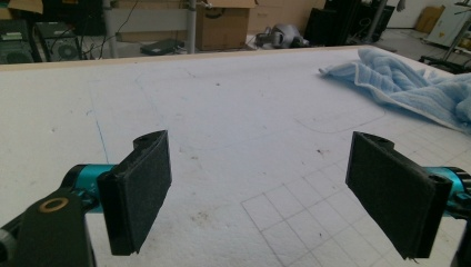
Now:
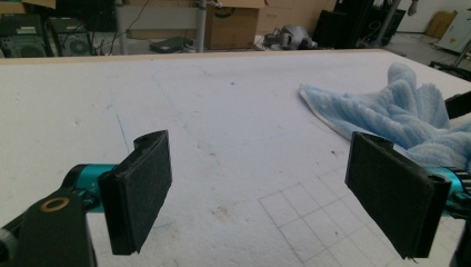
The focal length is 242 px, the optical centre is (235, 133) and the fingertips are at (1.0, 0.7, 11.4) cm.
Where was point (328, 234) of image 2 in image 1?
[312, 236]
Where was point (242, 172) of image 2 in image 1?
[225, 176]
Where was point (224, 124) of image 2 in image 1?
[208, 126]
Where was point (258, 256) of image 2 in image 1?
[238, 262]
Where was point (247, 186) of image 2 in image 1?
[229, 189]
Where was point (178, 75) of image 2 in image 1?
[162, 77]
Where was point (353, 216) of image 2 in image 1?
[338, 216]
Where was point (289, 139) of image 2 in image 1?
[274, 139]
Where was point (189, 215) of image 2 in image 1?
[168, 222]
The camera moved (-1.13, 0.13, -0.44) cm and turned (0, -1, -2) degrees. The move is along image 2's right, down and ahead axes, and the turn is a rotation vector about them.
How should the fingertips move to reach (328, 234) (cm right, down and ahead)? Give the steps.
In image 1: (312, 236)
Lens distortion: small
With the camera's turn undone = (312, 236) rotated by (0, 1, 2) degrees = (313, 239)
Disparity in x = 313 - 328 = -15 px
Pixels from centre = 313 - 235 = 78 px
Depth = (focal length * move right - pixels from centre * move ahead) / disparity = (242 * (-1.13) - 78 * (-0.44)) / (-15) = (-273.46 - (-34.32)) / (-15) = -239.14 / (-15) = 15.9 cm
Right of the camera = (x - centre x) * depth / focal length = (328 - 235) * 15.9 / 242 = 6.1 cm
Down from the camera = (y - centre y) * depth / focal length = (234 - 133) * 15.9 / 242 = 6.6 cm
From the fingertips = (right, down, depth) - fingertips = (6.1, 6.6, 15.9) - (1.0, 0.7, 11.4) = (5.1, 5.9, 4.5) cm
Between the fingers? no
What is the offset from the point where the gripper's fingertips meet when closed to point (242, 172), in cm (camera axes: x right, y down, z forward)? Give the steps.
In image 1: (225, 176)
Lens distortion: small
With the camera's turn undone = (225, 176) rotated by (0, 1, 2) degrees = (228, 176)
Disparity in x = 228 - 242 = -14 px
Pixels from centre = 228 - 235 = -7 px
Depth = (focal length * move right - pixels from centre * move ahead) / disparity = (242 * (-1.13) - (-7) * (-0.44)) / (-14) = (-273.46 - 3.08) / (-14) = -276.54 / (-14) = 19.8 cm
Right of the camera = (x - centre x) * depth / focal length = (242 - 235) * 19.8 / 242 = 0.6 cm
Down from the camera = (y - centre y) * depth / focal length = (172 - 133) * 19.8 / 242 = 3.2 cm
From the fingertips = (right, down, depth) - fingertips = (0.6, 3.2, 19.8) - (1.0, 0.7, 11.4) = (-0.4, 2.5, 8.4) cm
Between the fingers? no
